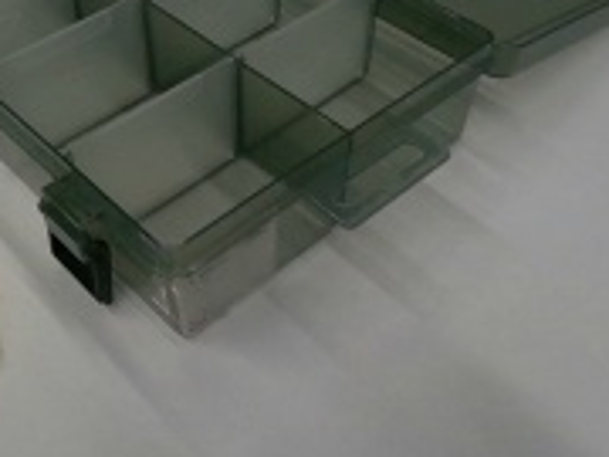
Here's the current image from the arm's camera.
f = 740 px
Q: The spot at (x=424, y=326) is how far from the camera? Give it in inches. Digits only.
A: 8.4
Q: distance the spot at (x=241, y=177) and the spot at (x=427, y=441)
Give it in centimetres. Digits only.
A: 10.8
